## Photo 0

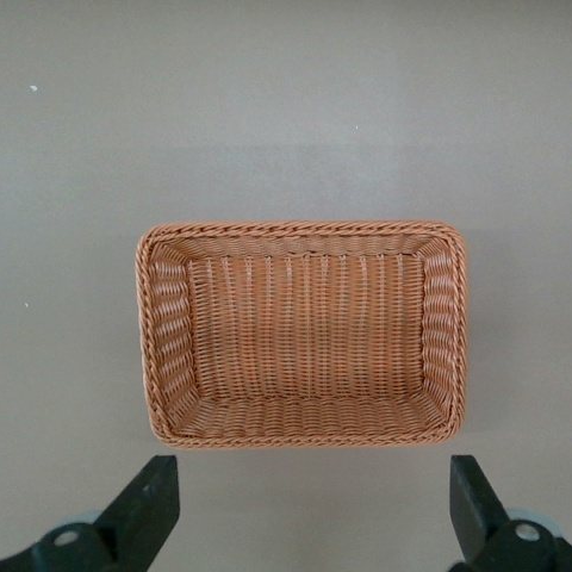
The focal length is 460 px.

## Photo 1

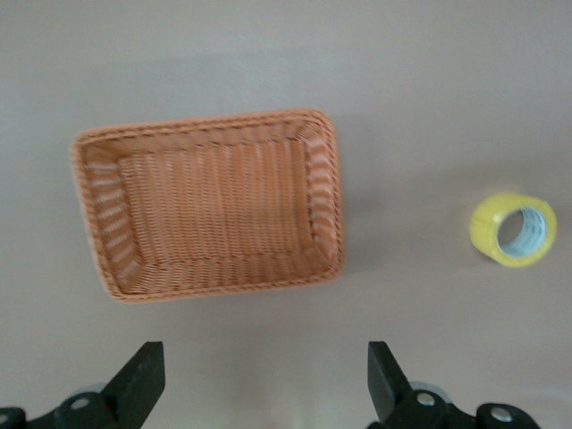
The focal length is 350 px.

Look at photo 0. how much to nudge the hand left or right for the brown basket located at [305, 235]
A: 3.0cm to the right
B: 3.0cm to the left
B
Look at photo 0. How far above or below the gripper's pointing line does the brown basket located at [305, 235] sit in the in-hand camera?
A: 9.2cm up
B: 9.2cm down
A
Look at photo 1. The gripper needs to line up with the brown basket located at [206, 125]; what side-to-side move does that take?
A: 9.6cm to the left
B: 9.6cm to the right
A
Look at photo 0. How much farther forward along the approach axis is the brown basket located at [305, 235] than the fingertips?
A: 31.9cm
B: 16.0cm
A
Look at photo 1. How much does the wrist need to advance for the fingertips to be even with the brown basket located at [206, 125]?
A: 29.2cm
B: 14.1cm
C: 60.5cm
A
